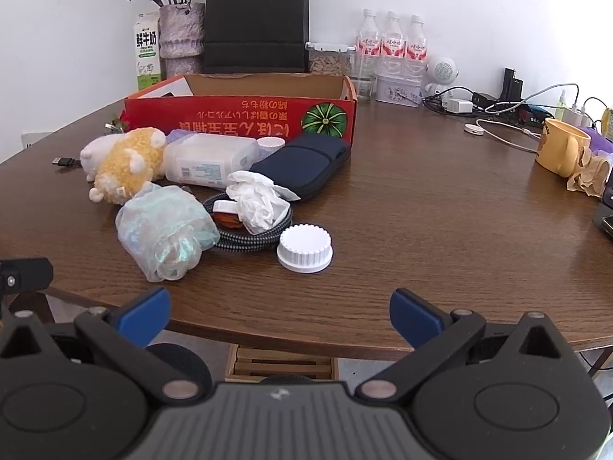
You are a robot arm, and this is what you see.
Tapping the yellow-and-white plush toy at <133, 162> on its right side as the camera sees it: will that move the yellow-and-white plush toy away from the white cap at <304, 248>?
yes
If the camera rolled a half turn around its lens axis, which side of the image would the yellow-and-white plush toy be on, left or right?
right
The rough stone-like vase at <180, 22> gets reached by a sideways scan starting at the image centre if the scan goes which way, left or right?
left
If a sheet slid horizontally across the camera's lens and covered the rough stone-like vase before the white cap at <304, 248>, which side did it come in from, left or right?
left
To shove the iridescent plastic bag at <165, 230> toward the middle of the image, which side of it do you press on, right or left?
left
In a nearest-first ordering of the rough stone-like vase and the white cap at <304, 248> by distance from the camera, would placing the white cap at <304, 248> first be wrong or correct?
correct
